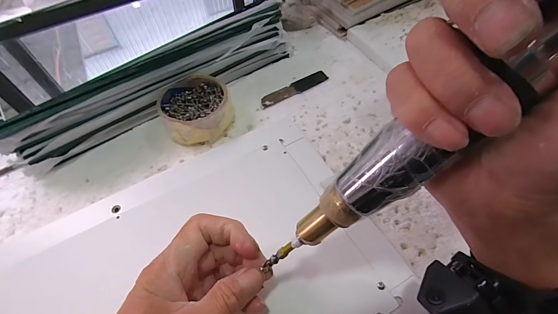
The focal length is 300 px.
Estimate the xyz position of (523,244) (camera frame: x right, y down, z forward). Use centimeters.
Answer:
(12.6, 4.5, 15.3)

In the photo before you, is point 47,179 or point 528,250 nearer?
point 528,250

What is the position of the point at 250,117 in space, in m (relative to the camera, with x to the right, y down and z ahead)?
(-0.036, -0.050, 0.383)

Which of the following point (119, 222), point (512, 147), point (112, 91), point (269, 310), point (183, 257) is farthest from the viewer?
point (112, 91)

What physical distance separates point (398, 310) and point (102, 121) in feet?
1.205

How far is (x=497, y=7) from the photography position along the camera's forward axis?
3.67 inches

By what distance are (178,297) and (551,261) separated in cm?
20.9

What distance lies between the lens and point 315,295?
0.812 ft

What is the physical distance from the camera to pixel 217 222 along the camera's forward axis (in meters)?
0.213

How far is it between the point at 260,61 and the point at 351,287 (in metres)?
0.322

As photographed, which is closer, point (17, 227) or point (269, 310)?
point (269, 310)

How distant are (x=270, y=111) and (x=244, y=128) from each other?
0.042 m

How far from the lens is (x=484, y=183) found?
0.136 m

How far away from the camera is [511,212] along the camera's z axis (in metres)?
0.139

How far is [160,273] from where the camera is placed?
0.189 m

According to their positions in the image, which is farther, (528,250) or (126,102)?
(126,102)

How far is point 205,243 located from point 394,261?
16.4 centimetres

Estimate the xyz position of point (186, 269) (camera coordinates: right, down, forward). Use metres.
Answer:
(-0.062, 0.075, 0.199)

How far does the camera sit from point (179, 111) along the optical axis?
359 mm

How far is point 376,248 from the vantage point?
269 mm

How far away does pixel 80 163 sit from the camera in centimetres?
35.7

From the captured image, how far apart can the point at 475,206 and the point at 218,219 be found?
15.8 centimetres

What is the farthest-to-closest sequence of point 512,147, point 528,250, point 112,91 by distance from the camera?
point 112,91
point 528,250
point 512,147
